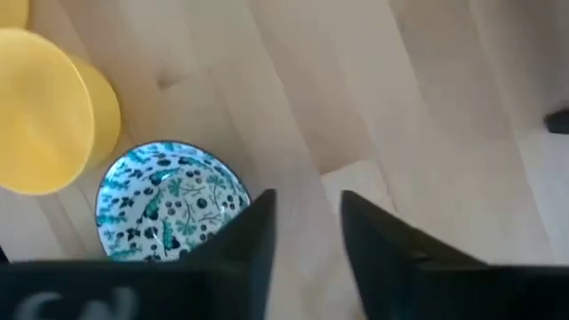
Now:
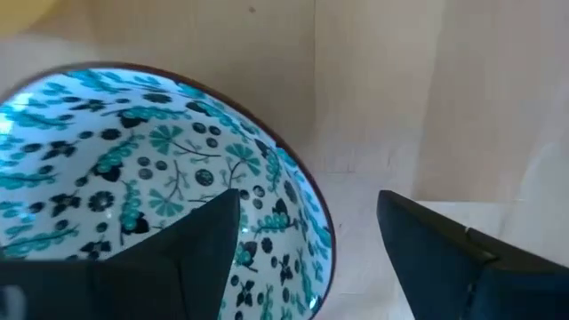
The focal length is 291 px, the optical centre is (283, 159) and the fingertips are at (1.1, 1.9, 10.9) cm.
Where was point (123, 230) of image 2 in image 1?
[165, 248]
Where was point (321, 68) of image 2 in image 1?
[245, 137]
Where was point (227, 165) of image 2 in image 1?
[210, 191]
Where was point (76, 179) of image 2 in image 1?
[136, 219]
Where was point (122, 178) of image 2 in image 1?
[159, 217]
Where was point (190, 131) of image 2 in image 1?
[186, 177]
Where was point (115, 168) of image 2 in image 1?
[155, 211]
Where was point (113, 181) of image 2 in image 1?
[155, 220]
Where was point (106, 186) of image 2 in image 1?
[152, 223]
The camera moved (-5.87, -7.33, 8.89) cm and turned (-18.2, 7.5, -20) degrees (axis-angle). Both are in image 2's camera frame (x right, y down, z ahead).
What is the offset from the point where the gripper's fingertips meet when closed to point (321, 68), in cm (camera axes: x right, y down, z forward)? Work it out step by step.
In image 1: (245, 137)
Lens distortion: small
Corrected for the turn = (245, 137) rotated by (18.2, -7.5, 20) degrees = (229, 18)
Shift in x = 229 - 321 = -92 px
Pixels from centre = 229 - 283 = -54 px
Depth = (focal length × move right - pixels from centre × move ahead) / shift = (291 × (-5.87) - (-54) × 8.89) / (-92) = (-1708.17 - (-480.06)) / (-92) = -1228.11 / (-92) = 13.3 cm
Right of the camera = (x - centre x) × depth / focal length = (321 - 283) × 13.3 / 291 = 1.7 cm
Down from the camera = (y - centre y) × depth / focal length = (68 - 159) × 13.3 / 291 = -4.2 cm
Offset = (right, down, depth) - fingertips = (1.7, -4.2, 13.3) - (1.1, 1.9, 10.9) = (0.6, -6.1, 2.4) cm
Between the fingers? no
